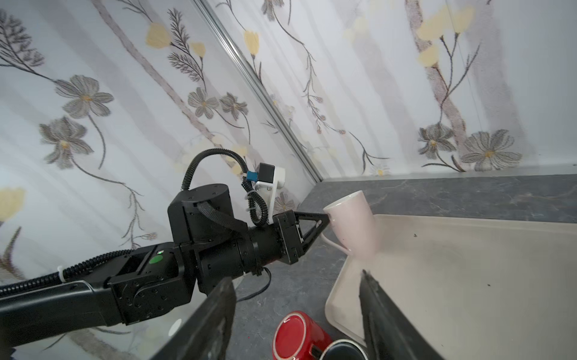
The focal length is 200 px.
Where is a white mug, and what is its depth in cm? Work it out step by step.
Pixel: (349, 213)
Opposite edges: (335, 201), (362, 259)
Size in the image = √((362 - 335)² + (259 - 201)²) = 64 px
True size ≈ 11.2 cm
Depth = focal length × true size / size in the image = 200 × 11.2 / 64 = 35.0 cm
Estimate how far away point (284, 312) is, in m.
0.515
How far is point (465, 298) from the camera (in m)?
0.318
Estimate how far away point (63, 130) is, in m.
0.509
